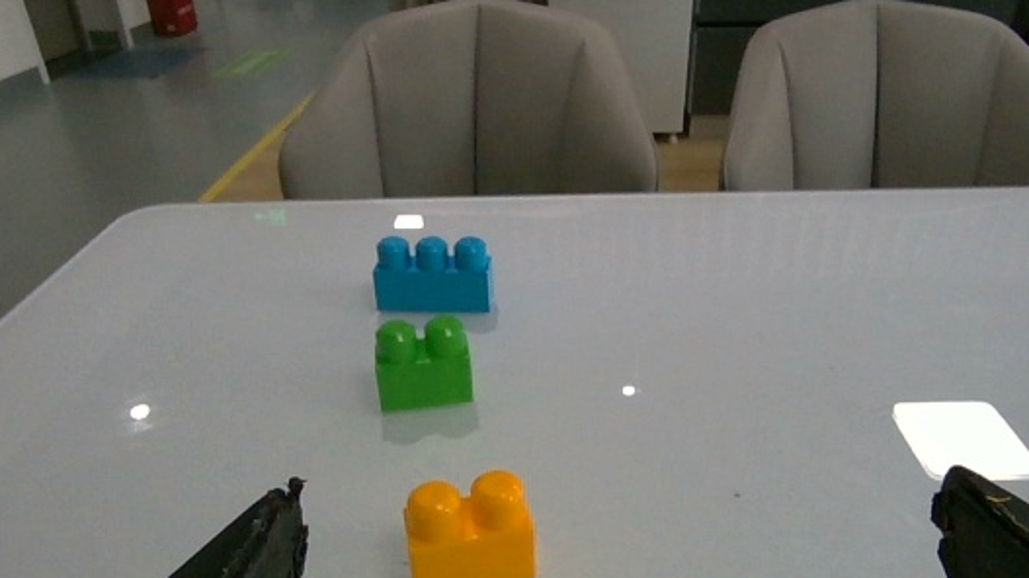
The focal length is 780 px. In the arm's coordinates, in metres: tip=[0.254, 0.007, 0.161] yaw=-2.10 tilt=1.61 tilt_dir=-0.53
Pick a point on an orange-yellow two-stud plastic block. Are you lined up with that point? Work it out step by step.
Orange-yellow two-stud plastic block: at (471, 543)
Going straight down, the gripper lands: below the picture
Error right in the picture ≈ -0.029 m
Error up in the picture ≈ 0.206 m
Picture right, in the arm's axes = (cos(yaw), sin(yaw)) = (cos(-2.10), sin(-2.10)) = (-0.505, -0.863)
Picture up, in the arm's axes = (-sin(yaw), cos(yaw)) = (0.863, -0.505)
Move = error right × picture right + error up × picture up = -0.029 × (-0.505, -0.863) + 0.206 × (0.863, -0.505) = (0.192, -0.079) m
New position = tip + move = (0.254, 0.007) + (0.192, -0.079) = (0.446, -0.072) m
Length of the move = √(0.192² + (-0.079)²) = 0.208 m
Lined up (within 0.02 m)? 0.208 ≥ 0.02, so no
